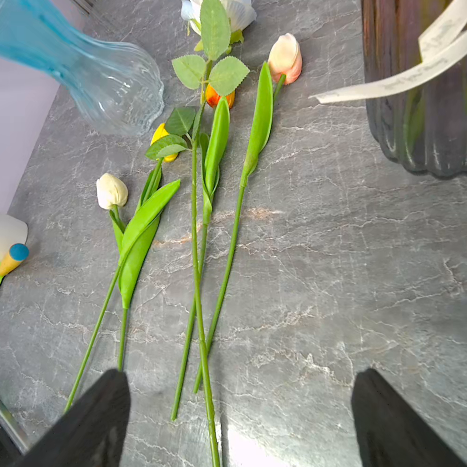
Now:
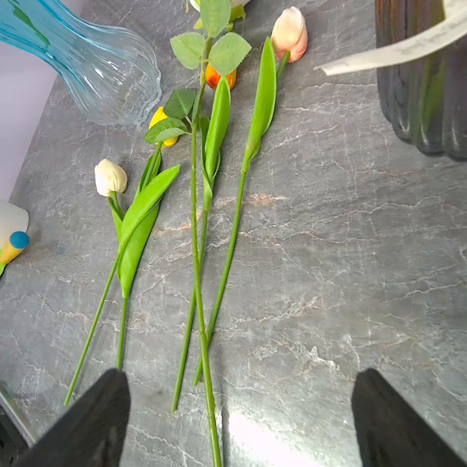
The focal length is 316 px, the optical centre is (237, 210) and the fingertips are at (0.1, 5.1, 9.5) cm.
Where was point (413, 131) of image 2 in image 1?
[399, 151]
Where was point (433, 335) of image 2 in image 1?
[420, 341]
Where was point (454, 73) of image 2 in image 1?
[434, 100]
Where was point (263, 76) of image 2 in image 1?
[260, 97]
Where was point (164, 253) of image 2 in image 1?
[164, 264]
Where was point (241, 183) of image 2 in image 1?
[239, 197]
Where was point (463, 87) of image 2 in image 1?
[443, 113]
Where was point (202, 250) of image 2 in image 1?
[201, 262]
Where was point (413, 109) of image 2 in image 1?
[399, 131]
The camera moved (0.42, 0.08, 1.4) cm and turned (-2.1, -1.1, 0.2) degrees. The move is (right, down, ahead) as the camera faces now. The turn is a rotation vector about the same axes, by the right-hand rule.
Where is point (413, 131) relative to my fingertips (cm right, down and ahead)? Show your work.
Same point in image 1: (399, 151)
Lens distortion: small
With the camera's turn undone = (399, 151) rotated by (2.1, 1.1, -0.2) degrees = (408, 138)
Disparity in y = 138 − 131 = 7 px, too small to triangulate
Depth by eye ≈ 19.6 cm
Right of the camera ≈ 10.9 cm
Down from the camera ≈ -4.6 cm
From the fingertips = (right, down, depth) − fingertips = (10.9, -4.6, 19.6) − (0.1, 5.1, 9.5) = (10.8, -9.7, 10.1) cm
Between the fingers? no
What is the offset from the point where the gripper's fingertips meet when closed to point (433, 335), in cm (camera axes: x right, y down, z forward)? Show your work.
Same point in image 1: (420, 341)
Lens distortion: small
With the camera's turn undone = (420, 341) rotated by (2.1, 1.1, -0.2) degrees = (426, 328)
Disparity in x = 426 − 433 = -7 px, too small to triangulate
Depth by eye ≈ 18.8 cm
Right of the camera ≈ 11.7 cm
Down from the camera ≈ 7.0 cm
From the fingertips = (right, down, depth) − fingertips = (11.7, 7.0, 18.8) − (0.1, 5.1, 9.5) = (11.6, 1.9, 9.3) cm
Between the fingers? no
